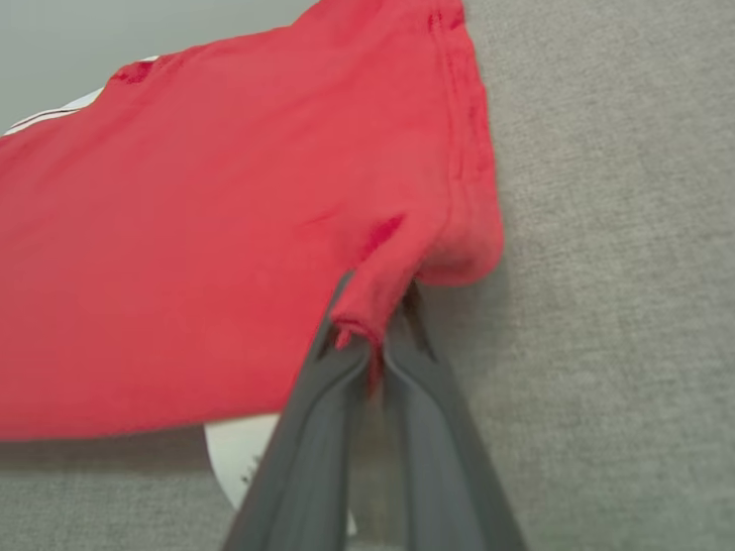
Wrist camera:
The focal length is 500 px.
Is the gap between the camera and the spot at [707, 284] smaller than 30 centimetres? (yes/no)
yes
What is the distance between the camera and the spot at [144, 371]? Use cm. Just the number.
16.4
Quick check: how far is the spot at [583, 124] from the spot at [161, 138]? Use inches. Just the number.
8.4
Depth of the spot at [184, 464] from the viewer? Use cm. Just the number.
15.0
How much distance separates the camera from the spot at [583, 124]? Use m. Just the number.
0.168
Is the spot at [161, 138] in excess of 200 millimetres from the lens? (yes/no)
yes
